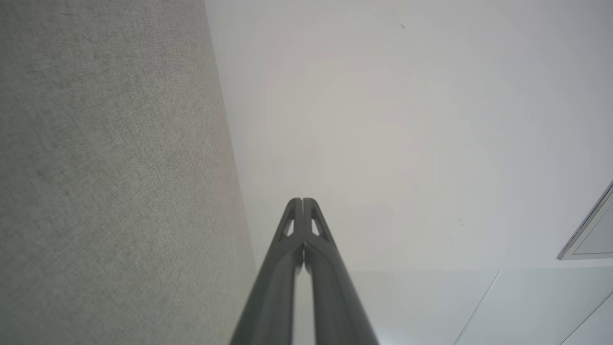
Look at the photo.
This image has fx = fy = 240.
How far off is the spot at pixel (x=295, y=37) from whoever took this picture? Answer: 48.3 cm
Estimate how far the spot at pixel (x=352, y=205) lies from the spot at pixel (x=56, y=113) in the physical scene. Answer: 60.5 cm
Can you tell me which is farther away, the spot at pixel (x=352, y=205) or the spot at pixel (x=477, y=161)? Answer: the spot at pixel (x=352, y=205)
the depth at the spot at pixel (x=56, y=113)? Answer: 12.1 cm
